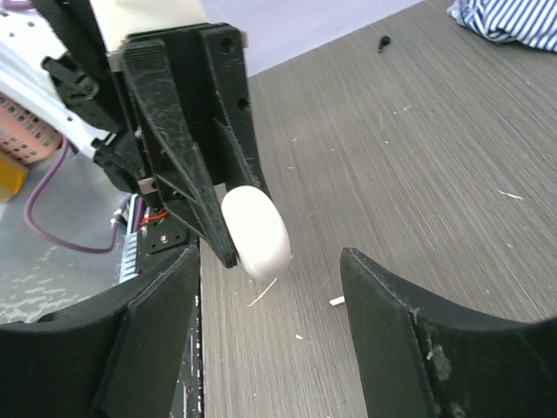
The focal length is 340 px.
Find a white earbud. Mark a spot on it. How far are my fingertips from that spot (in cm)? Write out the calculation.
Where the fingertips would meet: at (268, 253), depth ≈ 14.9 cm
White earbud: at (252, 217), depth ≈ 15.7 cm
Ahead = object depth − fingertip depth = 15.7 − 14.9 = 0.8 cm
Right of the fingertips ≈ -0.7 cm
Down from the fingertips ≈ -1.6 cm
Distance = √(ahead² + right² + down²) = √(0.8² + (-0.7)² + (-1.6)²) = 1.9 cm
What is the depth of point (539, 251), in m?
0.322
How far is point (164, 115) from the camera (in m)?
0.175
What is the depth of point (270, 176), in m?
0.501
